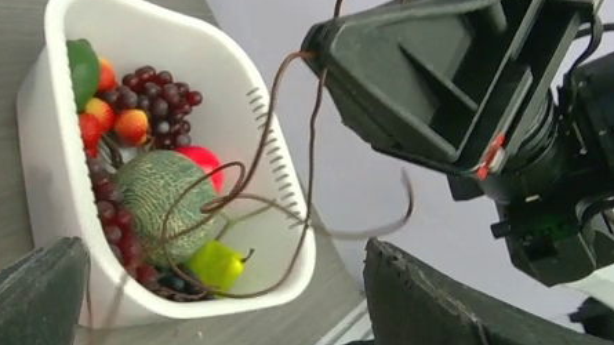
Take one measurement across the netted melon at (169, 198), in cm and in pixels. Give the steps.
Physical size: about 11.1 cm
Edges: (151, 152), (192, 254)
Apparent size = sqrt((192 - 151)^2 + (254 - 152)^2) = 110 px
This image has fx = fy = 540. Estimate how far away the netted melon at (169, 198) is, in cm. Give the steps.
Distance = focal length * physical size / apparent size = 540 * 11.1 / 110 = 54.5 cm
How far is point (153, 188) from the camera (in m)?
0.521
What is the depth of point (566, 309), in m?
0.751
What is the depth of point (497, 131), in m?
0.215
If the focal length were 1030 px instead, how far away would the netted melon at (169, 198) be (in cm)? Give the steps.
Distance = focal length * physical size / apparent size = 1030 * 11.1 / 110 = 103.9 cm
